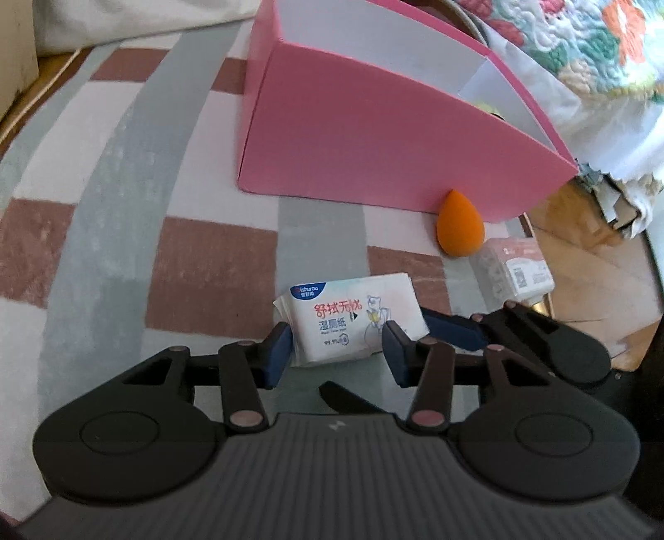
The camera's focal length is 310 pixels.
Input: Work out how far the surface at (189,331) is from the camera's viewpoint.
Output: 14.1cm
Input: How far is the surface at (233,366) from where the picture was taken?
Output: 8.3cm
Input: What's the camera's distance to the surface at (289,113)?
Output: 14.1cm
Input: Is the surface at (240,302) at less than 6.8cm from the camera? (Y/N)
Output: N
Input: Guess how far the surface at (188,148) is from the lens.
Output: 18.8cm
